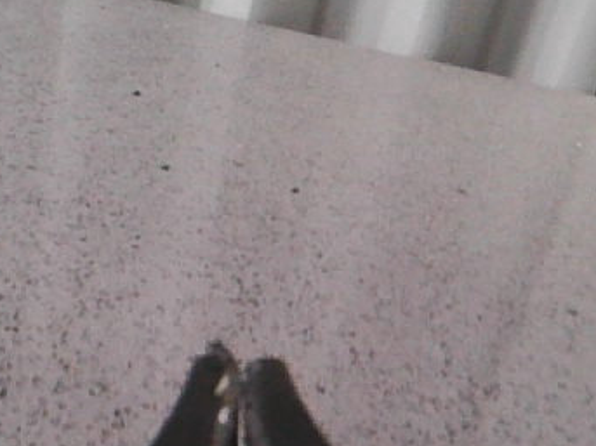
Q: Point column 534, row 327 — depth, in cm? Number only.
A: 32.4
Q: what is distance of point column 506, row 262 to the camera
Answer in cm. Number only.
A: 36.7
Q: I want to know how far point column 32, row 170 is from point column 395, row 297. Answer in cm. Number only.
A: 15.7
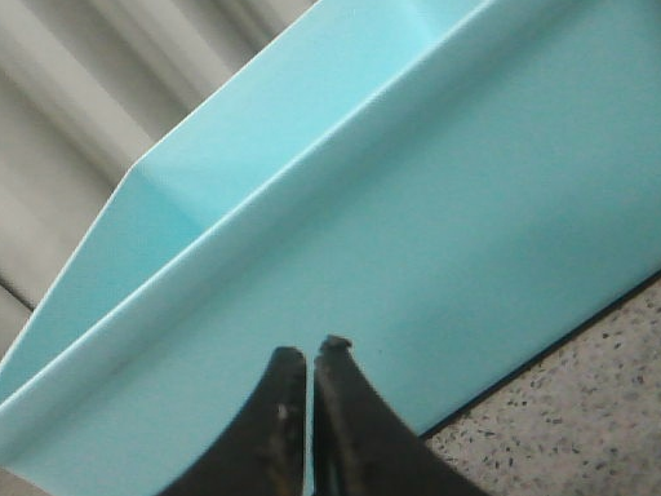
Q: Point column 78, row 208 — depth, in cm? Number only.
A: 60.9
Q: what is distance of point column 163, row 144 to the camera
Answer in cm. Number only.
A: 43.8
Q: I want to know how far point column 395, row 195 is from point column 78, row 208. Answer in cm. Number only.
A: 51.3
